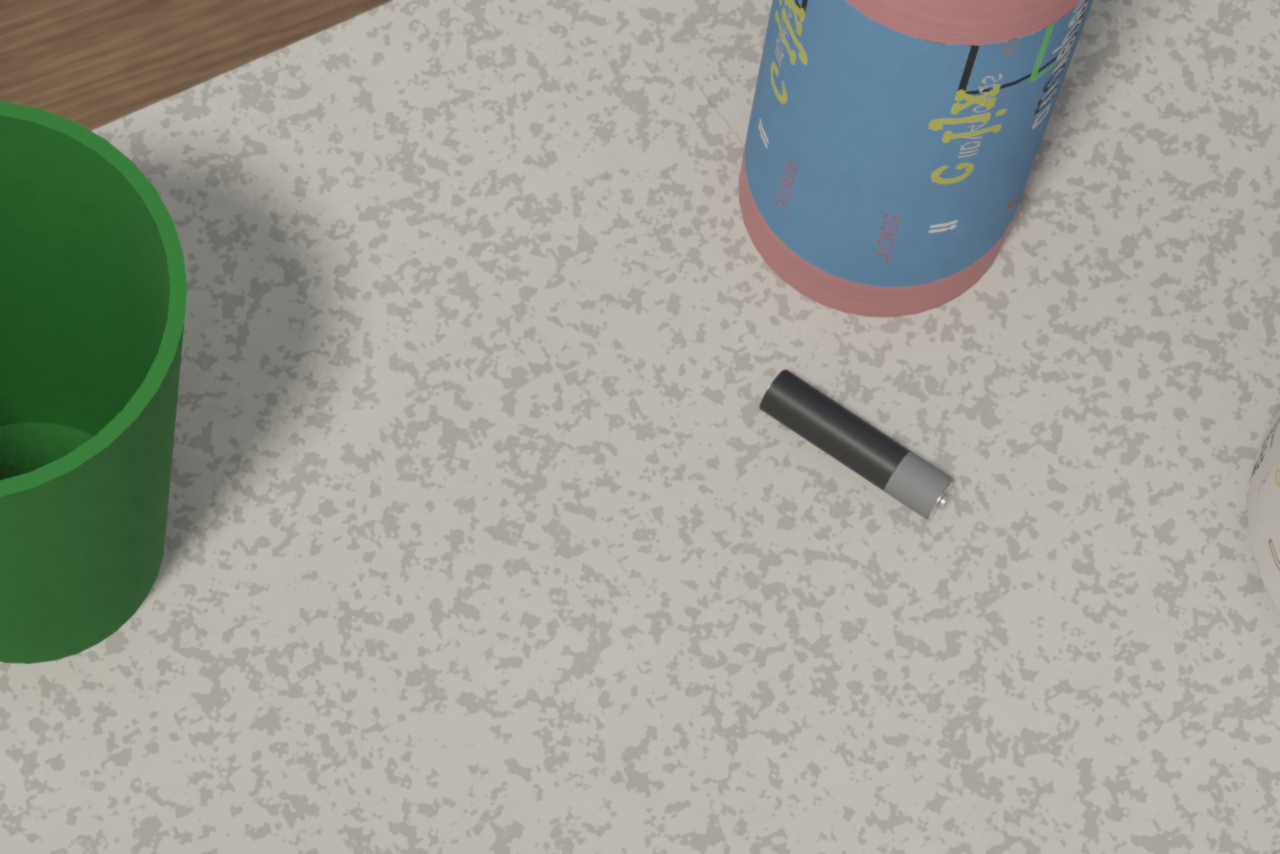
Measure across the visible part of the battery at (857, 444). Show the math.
Real size ≈ 4.5 cm
Endpoints: (769, 387), (946, 503)
Size in pixels = √((946 - 769)² + (503 - 387)²) = 212 px
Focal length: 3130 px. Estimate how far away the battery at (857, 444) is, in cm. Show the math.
Depth = focal length × real size / size in pixels = 3130 × 4.5 / 212 = 66.4 cm
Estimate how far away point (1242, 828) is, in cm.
64.8
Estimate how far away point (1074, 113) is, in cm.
71.7
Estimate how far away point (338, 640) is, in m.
0.652
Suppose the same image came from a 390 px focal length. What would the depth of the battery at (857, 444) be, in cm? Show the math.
Depth = focal length × real size / size in pixels = 390 × 4.5 / 212 = 8.3 cm
